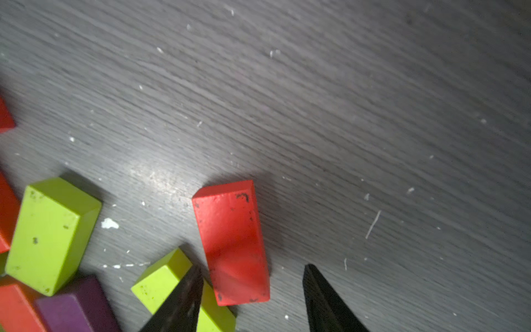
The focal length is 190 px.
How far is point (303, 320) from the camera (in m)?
0.116
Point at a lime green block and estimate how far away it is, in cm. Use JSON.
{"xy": [59, 211], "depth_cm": 9.6}
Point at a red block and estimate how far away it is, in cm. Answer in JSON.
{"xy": [225, 206], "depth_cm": 8.6}
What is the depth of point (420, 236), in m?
0.097
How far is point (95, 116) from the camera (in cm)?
10.0
